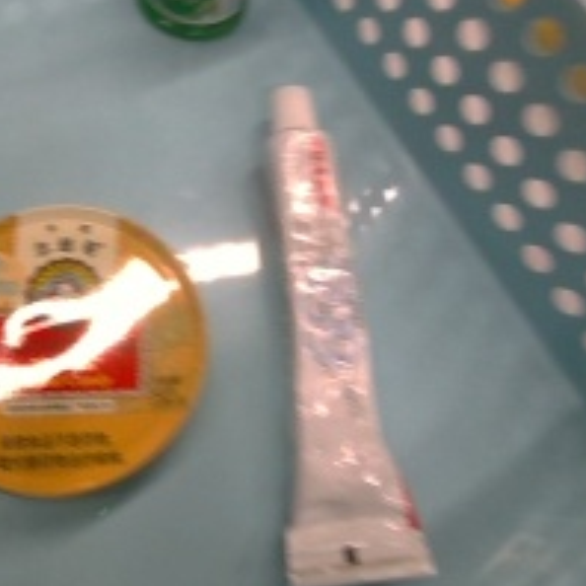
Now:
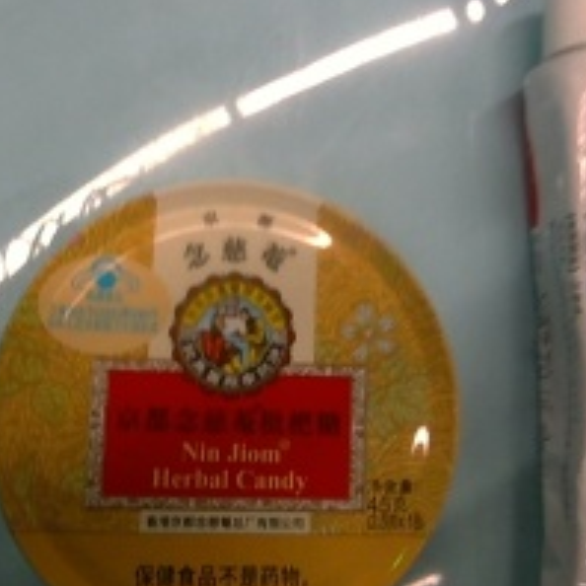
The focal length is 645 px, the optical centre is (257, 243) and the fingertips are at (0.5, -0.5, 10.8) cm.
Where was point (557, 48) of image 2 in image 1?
[272, 132]
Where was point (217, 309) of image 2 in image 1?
[54, 279]
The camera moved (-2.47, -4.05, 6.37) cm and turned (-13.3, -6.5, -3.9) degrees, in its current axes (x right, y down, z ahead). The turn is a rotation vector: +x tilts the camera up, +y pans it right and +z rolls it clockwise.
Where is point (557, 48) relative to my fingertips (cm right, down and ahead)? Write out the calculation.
Same point in image 1: (272, 132)
Lens distortion: small
With the camera's turn undone = (272, 132) rotated by (13.3, 6.5, 3.9) degrees = (363, -30)
Disparity in x = 363 - 557 = -194 px
Pixels from centre = 363 - 257 = 106 px
Depth = (focal length * move right - pixels from centre * move ahead) / disparity = (645 * (-2.47) - 106 * 6.37) / (-194) = (-1593.15 - 675.22) / (-194) = -2268.37 / (-194) = 11.7 cm
Right of the camera = (x - centre x) * depth / focal length = (557 - 257) * 11.7 / 645 = 5.4 cm
Down from the camera = (y - centre y) * depth / focal length = (48 - 243) * 11.7 / 645 = -3.5 cm
From the fingertips = (right, down, depth) - fingertips = (5.4, -3.5, 11.7) - (0.5, -0.5, 10.8) = (4.9, -3.0, 0.9) cm
Between the fingers? no
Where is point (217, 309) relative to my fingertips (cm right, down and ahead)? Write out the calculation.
Same point in image 1: (54, 279)
Lens distortion: small
With the camera's turn undone = (54, 279) rotated by (13.3, 6.5, 3.9) degrees = (133, 118)
Disparity in y = 118 - 309 = -191 px
Pixels from centre = 118 - 243 = -125 px
Depth = (focal length * move down - pixels from centre * move ahead) / disparity = (645 * (-4.05) - (-125) * 6.37) / (-191) = (-2612.25 - (-796.25)) / (-191) = -1816 / (-191) = 9.5 cm
Right of the camera = (x - centre x) * depth / focal length = (217 - 257) * 9.5 / 645 = -0.6 cm
Down from the camera = (y - centre y) * depth / focal length = (309 - 243) * 9.5 / 645 = 1.0 cm
From the fingertips = (right, down, depth) - fingertips = (-0.6, 1.0, 9.5) - (0.5, -0.5, 10.8) = (-1.1, 1.5, -1.3) cm
Between the fingers? yes
